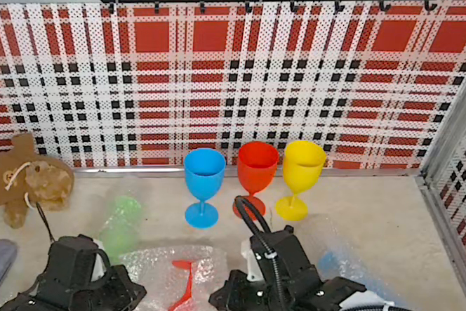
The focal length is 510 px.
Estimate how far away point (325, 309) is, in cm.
62.4
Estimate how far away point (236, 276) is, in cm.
78.6
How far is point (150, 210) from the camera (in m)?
1.162
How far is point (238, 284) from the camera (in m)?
0.786
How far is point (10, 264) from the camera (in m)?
1.049
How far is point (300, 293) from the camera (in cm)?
68.7
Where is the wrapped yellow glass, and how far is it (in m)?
(300, 175), 1.053 m
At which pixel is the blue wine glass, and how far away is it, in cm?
(201, 215), 114.6 cm
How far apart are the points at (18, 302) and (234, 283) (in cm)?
32.0
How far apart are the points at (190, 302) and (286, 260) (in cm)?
23.2
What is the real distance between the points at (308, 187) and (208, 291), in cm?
36.1
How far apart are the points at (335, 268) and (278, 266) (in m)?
0.330
